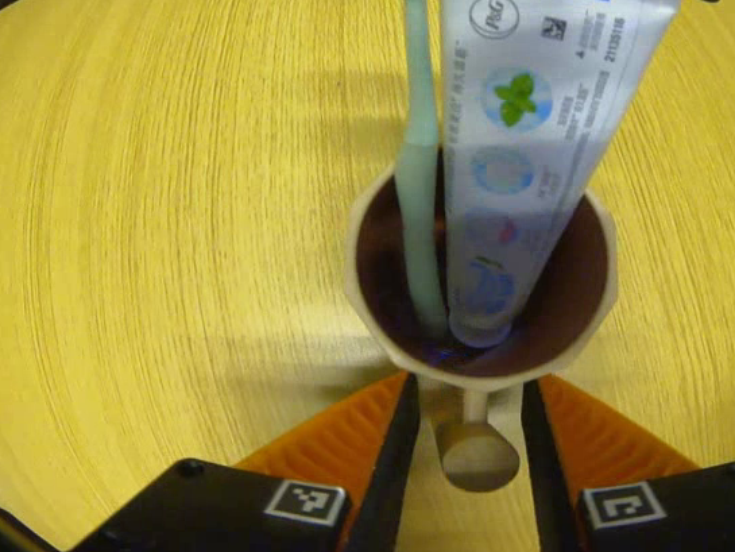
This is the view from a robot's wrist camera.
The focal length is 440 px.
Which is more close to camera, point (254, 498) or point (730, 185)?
Should be point (254, 498).

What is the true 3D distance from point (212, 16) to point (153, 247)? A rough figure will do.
Best guess: 17 cm.

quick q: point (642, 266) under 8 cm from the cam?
No.

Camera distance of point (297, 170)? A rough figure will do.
Around 21 cm.

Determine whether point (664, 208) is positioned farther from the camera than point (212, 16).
No.

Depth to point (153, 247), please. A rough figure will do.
About 22 cm.

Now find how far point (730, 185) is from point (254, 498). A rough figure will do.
29 cm or so.

